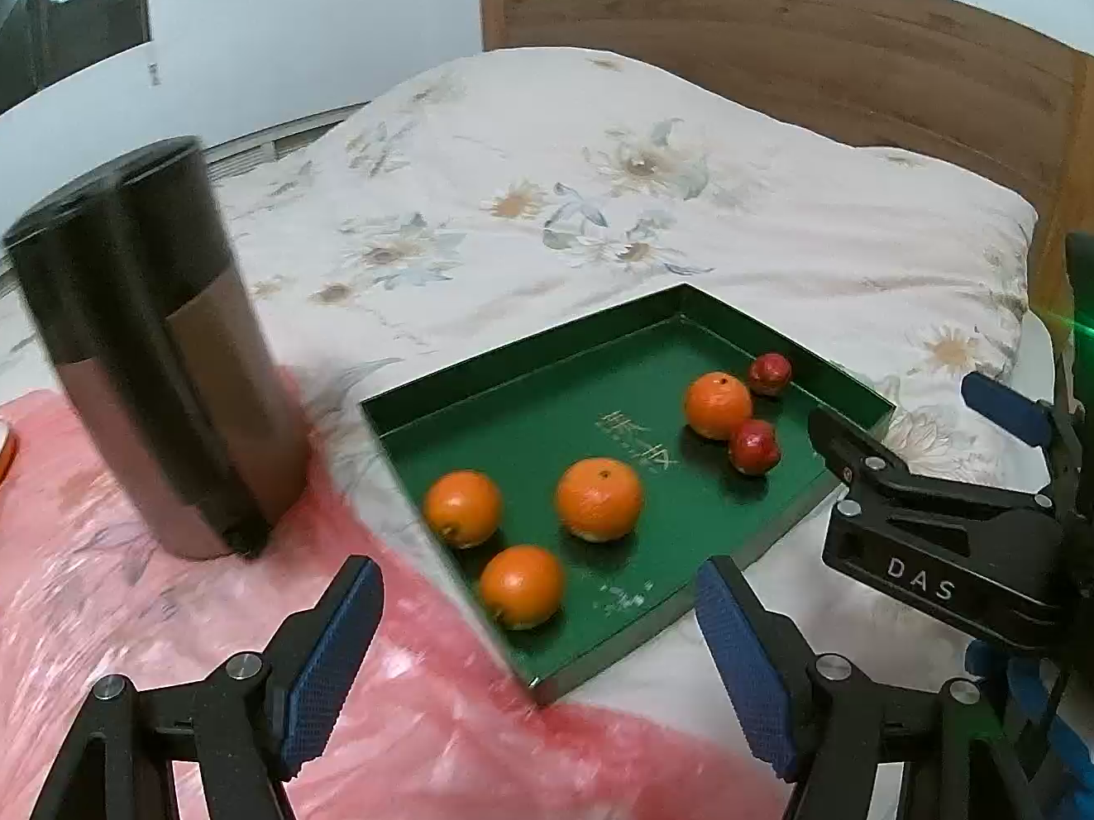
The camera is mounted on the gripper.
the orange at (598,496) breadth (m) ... 0.044
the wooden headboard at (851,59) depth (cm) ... 65.4
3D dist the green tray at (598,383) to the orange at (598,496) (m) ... 0.142
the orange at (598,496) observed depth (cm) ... 24.7
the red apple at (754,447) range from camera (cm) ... 27.7
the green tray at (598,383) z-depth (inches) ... 14.6
